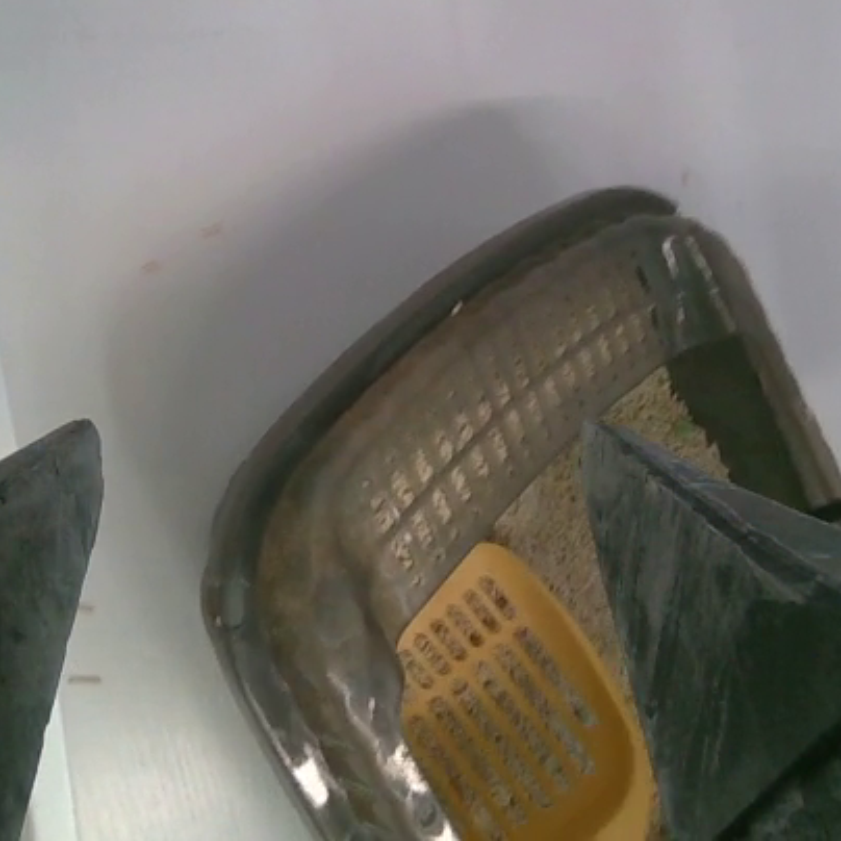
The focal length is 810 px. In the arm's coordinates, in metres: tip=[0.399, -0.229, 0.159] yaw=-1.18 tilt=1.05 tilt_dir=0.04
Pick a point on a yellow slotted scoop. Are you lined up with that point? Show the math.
Yellow slotted scoop: pixel (569, 777)
Where the gripper would land if lowered vertically: (124, 427)
Offset right in the picture ≈ 0.140 m
Offset up in the picture ≈ -0.125 m
Picture right, in the arm's axes = (cos(yaw), sin(yaw)) = (cos(-1.18), sin(-1.18)) = (0.381, -0.925)
Picture up, in the arm's axes = (-sin(yaw), cos(yaw)) = (0.925, 0.381)
Move = offset right × picture right + offset up × picture up = 0.140 × (0.381, -0.925) + (-0.125) × (0.925, 0.381) = (-0.062, -0.177) m
Goal = tip + move = (0.399, -0.229) + (-0.062, -0.177) = (0.337, -0.406) m
Distance to move = √((-0.062)² + (-0.177)²) = 0.188 m
Lined up (within 0.02 m)? 0.188 ≥ 0.02, so no
